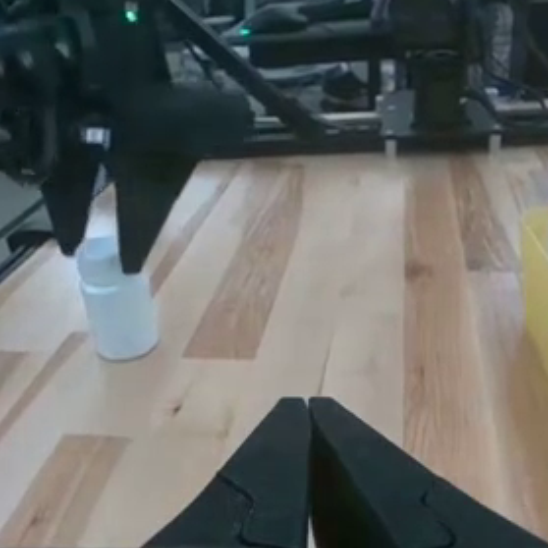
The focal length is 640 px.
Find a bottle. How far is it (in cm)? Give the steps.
Location: (118, 301)
Edges: (104, 237), (131, 358)
Size in the image = sqrt((131 - 104)^2 + (358 - 237)^2) = 124 px
True size ≈ 7.6 cm
Distance = focal length * true size / size in the image = 640 * 7.6 / 124 = 39.2 cm
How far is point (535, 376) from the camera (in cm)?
34.2
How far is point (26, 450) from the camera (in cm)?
33.4
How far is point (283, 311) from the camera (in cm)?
43.1
